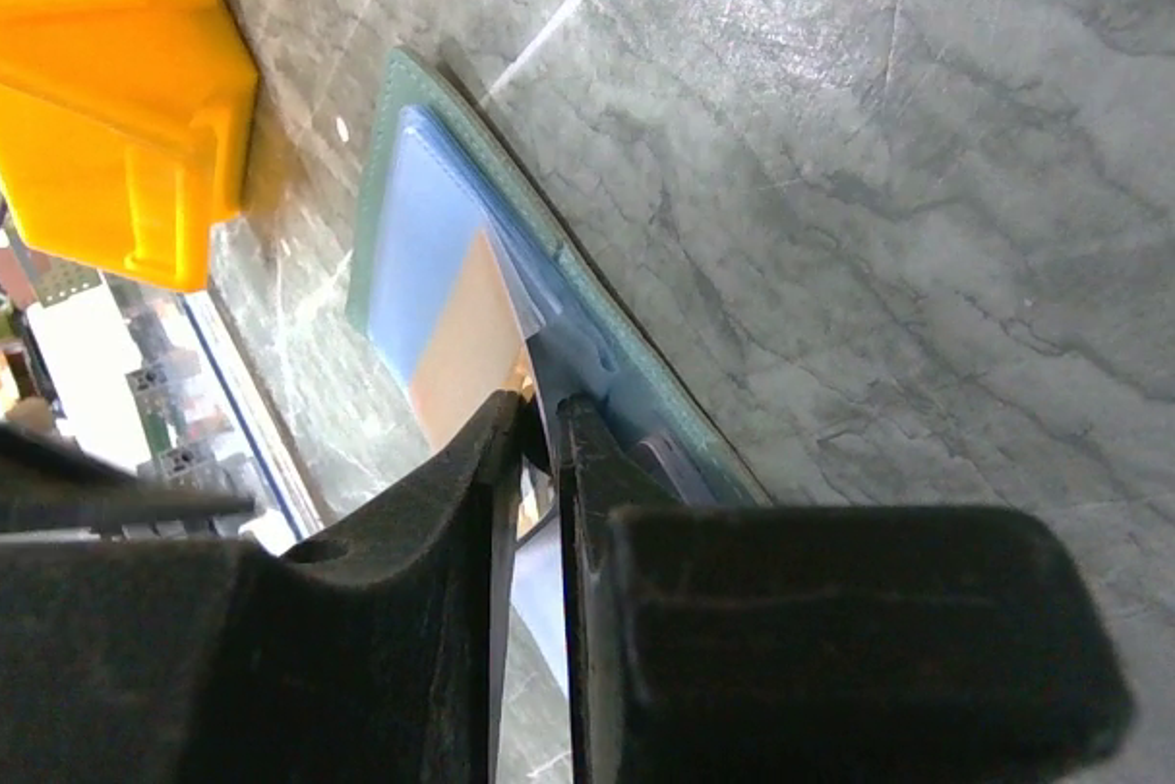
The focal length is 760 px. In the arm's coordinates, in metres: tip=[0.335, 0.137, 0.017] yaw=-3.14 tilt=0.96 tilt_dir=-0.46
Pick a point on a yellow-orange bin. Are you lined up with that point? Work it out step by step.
Yellow-orange bin: pixel (101, 62)
Spot straight below the gripper: (587, 385)
Error right in the picture ~ -0.164 m
Error up in the picture ~ 0.044 m
Picture right, in the arm's axes = (cos(yaw), sin(yaw)) = (cos(-3.14), sin(-3.14)) = (-1.000, -0.002)
Picture up, in the arm's axes = (-sin(yaw), cos(yaw)) = (0.002, -1.000)
Move = error right * picture right + error up * picture up = -0.164 * (-1.000, -0.002) + 0.044 * (0.002, -1.000) = (0.164, -0.044) m
Target = tip + move = (0.335, 0.137) + (0.164, -0.044) = (0.499, 0.093) m
Length of the move = sqrt(0.164**2 + (-0.044)**2) = 0.170 m
Lined up (within 0.02 m)? 0.170 >= 0.02, so no
